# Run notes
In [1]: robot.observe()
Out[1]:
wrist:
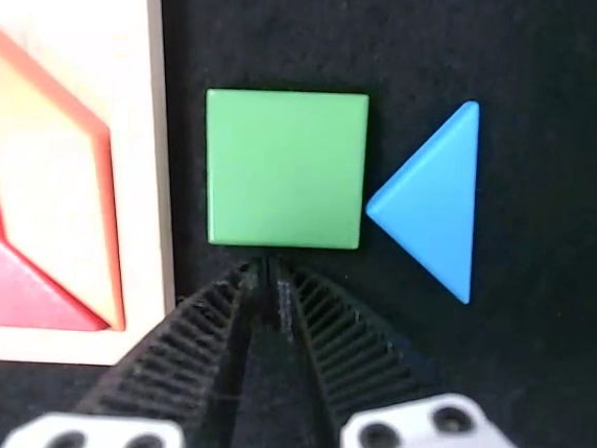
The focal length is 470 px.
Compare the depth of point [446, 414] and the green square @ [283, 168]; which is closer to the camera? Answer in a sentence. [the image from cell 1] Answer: Of the two, point [446, 414] and the green square @ [283, 168], the one nearest the camera is point [446, 414].
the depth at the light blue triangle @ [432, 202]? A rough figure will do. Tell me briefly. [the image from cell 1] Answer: The light blue triangle @ [432, 202] sits 11 cm from the camera.
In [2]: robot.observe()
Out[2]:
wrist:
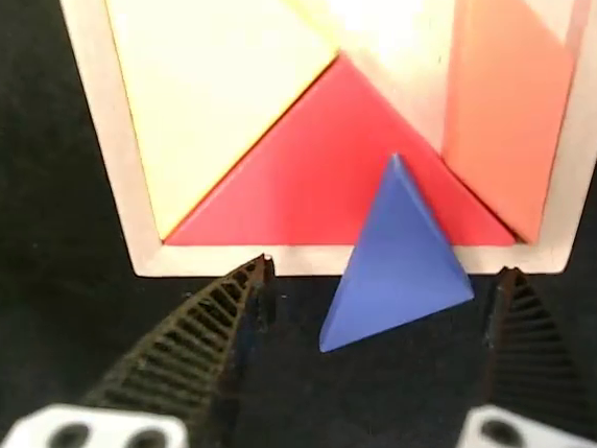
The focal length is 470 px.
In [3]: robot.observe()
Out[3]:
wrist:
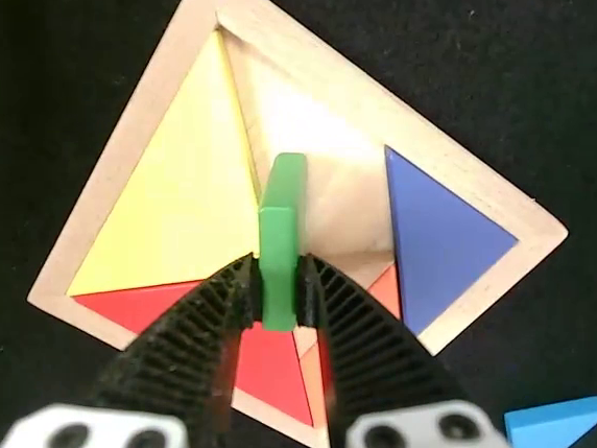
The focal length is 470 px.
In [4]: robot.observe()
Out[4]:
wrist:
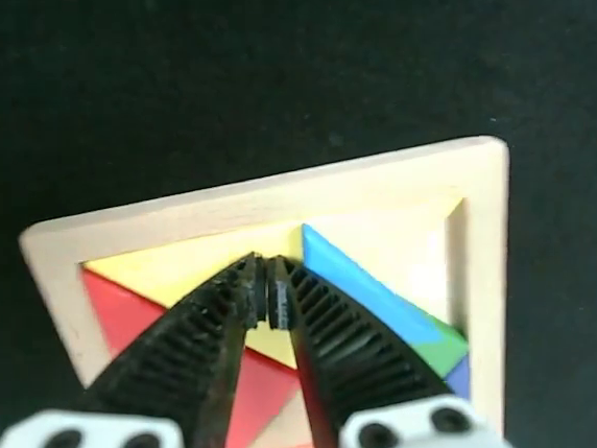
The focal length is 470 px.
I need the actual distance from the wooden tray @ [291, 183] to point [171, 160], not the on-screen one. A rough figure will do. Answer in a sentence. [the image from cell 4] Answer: A straight line from the wooden tray @ [291, 183] to point [171, 160] would be 3 cm long.
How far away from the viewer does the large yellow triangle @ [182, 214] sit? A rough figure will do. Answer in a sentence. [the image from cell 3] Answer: The range from the camera to the large yellow triangle @ [182, 214] is 15 cm.
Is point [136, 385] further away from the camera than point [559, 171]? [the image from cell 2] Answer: no
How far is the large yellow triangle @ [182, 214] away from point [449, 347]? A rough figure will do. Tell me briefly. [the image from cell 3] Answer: Straight-line distance, the large yellow triangle @ [182, 214] to point [449, 347]: 10 cm.
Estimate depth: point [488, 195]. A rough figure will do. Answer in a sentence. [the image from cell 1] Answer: The estimated depth of point [488, 195] from the camera is 12 cm.
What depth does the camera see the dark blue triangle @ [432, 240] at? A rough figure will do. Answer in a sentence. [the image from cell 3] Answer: The camera is separated from the dark blue triangle @ [432, 240] by 15 cm.
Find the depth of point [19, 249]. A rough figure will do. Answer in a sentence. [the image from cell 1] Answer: The estimated depth of point [19, 249] from the camera is 12 cm.
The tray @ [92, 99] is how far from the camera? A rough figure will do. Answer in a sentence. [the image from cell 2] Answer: In camera coordinates, the tray @ [92, 99] has a depth of 12 cm.
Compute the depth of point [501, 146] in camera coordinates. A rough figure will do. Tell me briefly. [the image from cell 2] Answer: In camera coordinates, point [501, 146] has a depth of 12 cm.
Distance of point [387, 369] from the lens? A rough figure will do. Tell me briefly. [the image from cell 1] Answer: Along the camera's viewing axis, point [387, 369] is 9 cm out.
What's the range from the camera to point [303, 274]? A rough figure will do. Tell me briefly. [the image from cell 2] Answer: The depth of point [303, 274] is 15 cm.
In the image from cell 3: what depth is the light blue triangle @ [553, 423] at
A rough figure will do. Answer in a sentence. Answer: The light blue triangle @ [553, 423] lies at roughly 17 cm from the camera.
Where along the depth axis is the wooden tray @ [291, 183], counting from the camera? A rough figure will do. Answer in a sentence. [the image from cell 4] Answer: From the lens, the wooden tray @ [291, 183] is about 13 cm away.
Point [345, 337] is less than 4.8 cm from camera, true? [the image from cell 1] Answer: no
